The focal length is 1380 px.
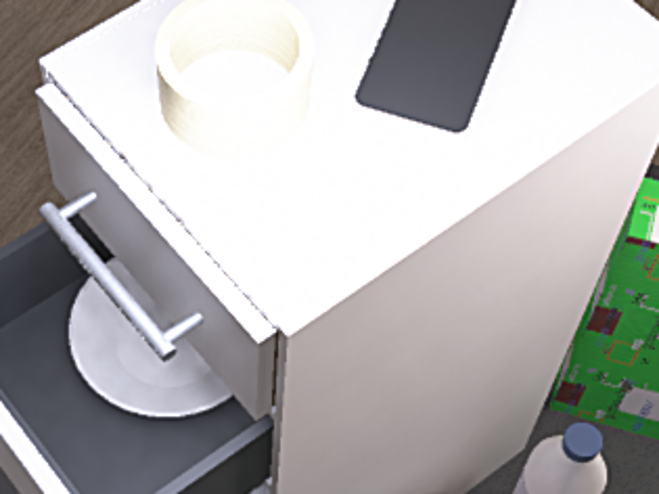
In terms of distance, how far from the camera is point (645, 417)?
134.7 cm

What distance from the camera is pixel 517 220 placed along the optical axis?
34.32 inches

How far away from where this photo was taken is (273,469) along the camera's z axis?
92.0 cm

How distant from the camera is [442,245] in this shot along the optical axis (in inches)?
32.10

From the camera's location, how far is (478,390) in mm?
1095
